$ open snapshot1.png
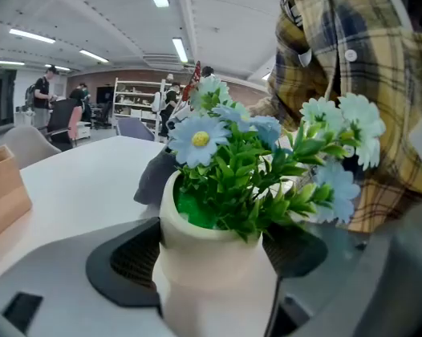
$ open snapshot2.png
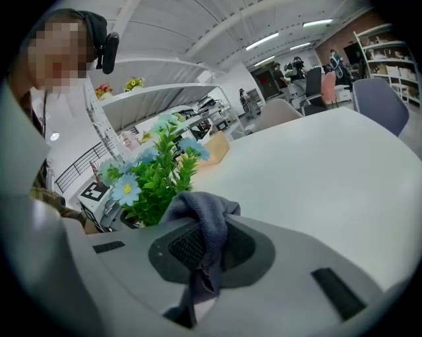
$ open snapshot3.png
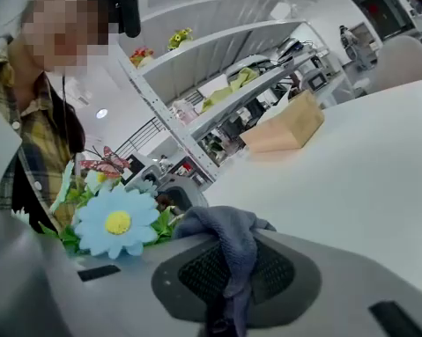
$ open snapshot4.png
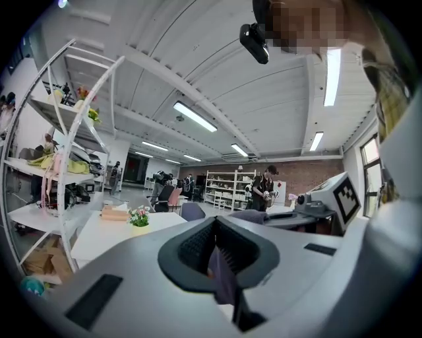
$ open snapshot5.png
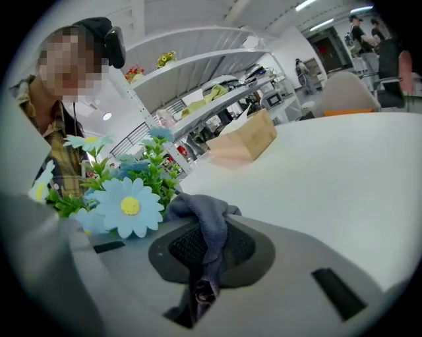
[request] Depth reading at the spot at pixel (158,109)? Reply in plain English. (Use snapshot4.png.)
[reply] The scene depth at the spot at pixel (158,109) is 92.5in.
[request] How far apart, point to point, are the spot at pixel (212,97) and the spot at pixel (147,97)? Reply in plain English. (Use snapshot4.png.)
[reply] The estimated distance from the spot at pixel (147,97) to the spot at pixel (212,97) is 63.9in.
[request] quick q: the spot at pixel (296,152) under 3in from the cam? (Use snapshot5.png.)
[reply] no
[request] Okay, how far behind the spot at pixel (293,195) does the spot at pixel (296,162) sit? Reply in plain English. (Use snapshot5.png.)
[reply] Depth-wise, the spot at pixel (296,162) exceeds the spot at pixel (293,195) by 1.3in.
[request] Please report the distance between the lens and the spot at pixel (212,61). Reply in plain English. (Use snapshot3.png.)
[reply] In camera coordinates, the spot at pixel (212,61) has a depth of 38.5in.
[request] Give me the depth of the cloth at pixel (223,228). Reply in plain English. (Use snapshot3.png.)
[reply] From the look of it, the cloth at pixel (223,228) is 3.4in from the camera.
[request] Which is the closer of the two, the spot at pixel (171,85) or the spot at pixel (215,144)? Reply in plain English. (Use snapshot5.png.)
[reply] Comparing how far the spot at pixel (171,85) and the spot at pixel (215,144) are from the camera, the nearer is the spot at pixel (215,144).
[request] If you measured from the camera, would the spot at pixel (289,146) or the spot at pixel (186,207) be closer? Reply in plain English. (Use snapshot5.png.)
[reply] When the spot at pixel (289,146) and the spot at pixel (186,207) are compared by distance to the camera, the closer is the spot at pixel (186,207).
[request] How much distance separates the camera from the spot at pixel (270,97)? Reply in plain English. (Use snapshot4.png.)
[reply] The scene depth at the spot at pixel (270,97) is 63.1in.
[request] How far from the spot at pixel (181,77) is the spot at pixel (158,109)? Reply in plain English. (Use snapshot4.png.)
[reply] The real-world distance between the spot at pixel (158,109) and the spot at pixel (181,77) is approximately 51.9in.
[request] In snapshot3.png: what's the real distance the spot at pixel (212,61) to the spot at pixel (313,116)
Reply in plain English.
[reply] distance from the spot at pixel (212,61) to the spot at pixel (313,116) is roughly 45.0in
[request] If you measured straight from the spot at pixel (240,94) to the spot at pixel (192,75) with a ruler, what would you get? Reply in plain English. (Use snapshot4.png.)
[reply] A string stretched from the spot at pixel (240,94) to the spot at pixel (192,75) would measure 39.6in.
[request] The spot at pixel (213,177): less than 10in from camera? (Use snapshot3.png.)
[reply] no
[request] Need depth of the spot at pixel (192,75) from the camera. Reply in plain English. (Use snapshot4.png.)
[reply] The estimated depth of the spot at pixel (192,75) from the camera is 55.7in.
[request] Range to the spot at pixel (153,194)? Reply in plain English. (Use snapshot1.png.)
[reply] The spot at pixel (153,194) has a depth from the camera of 6.0in.
